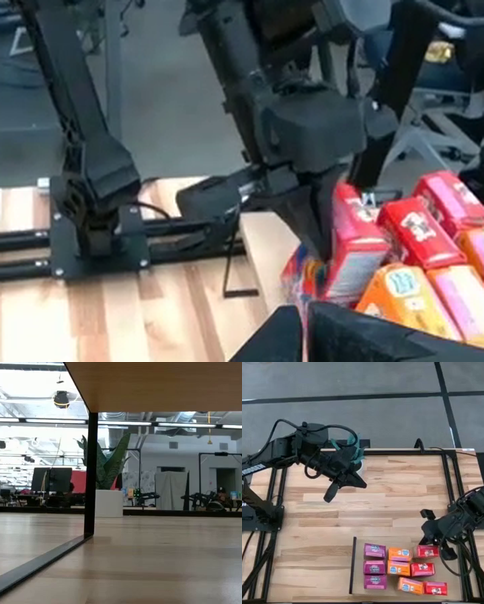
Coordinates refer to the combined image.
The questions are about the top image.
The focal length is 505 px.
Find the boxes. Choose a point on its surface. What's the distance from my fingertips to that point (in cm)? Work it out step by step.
Where the fingertips would meet: pixel (301, 328), depth: about 11.0 cm
Boxes: pixel (421, 251), depth: about 39.5 cm
Forward = object depth - fingertip depth = 39.5 - 11.0 = 28.5 cm
Right of the fingertips: about 12.0 cm
Down from the fingertips: about -1.0 cm
Distance = sqrt(forward^2 + right^2 + down^2) = sqrt(28.5^2 + 12.0^2 + (-1.0)^2) = 30.9 cm
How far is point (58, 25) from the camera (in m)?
0.511
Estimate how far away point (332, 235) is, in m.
0.412
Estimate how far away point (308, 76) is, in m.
0.366
